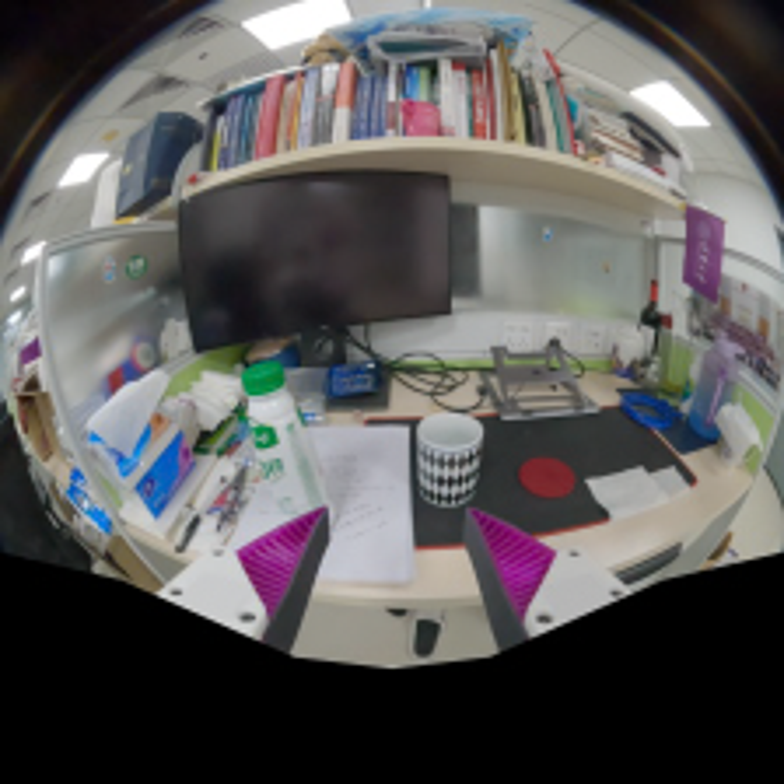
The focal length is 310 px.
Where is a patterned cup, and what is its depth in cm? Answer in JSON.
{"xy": [449, 460], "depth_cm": 33.0}
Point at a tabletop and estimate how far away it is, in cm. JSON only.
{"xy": [491, 558], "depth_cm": 9.6}
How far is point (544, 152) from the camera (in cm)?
34.1
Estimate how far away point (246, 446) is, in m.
0.470
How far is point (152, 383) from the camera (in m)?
0.309
